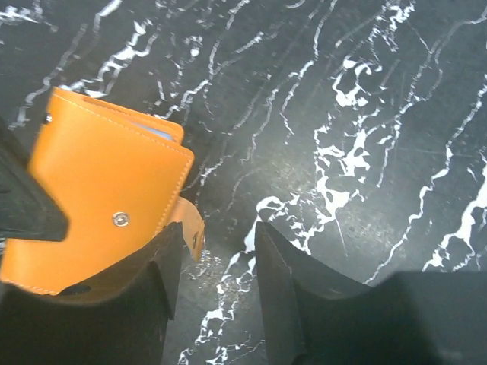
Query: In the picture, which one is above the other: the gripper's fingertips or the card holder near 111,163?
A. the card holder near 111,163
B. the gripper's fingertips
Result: A
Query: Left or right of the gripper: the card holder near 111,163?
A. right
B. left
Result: B
